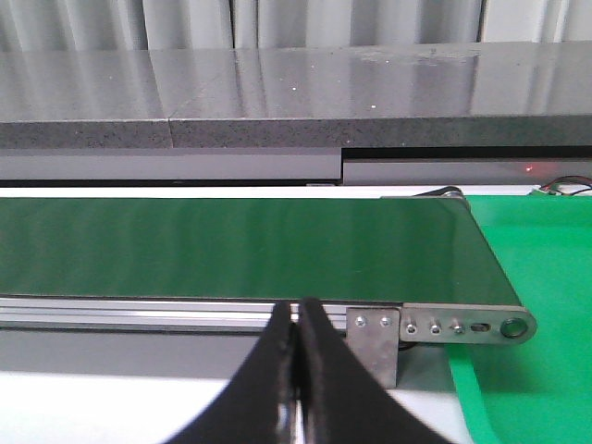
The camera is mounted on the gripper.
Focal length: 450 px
Which way and how far, on each of its three axes, should the hand travel to reach the green tray at (524, 393)? No need to be exact. Use a full sentence.
Using the gripper's own axes, the move from the fingertips to the green tray at (524, 393) is 15 centimeters to the right, 15 centimeters down and 15 centimeters forward.
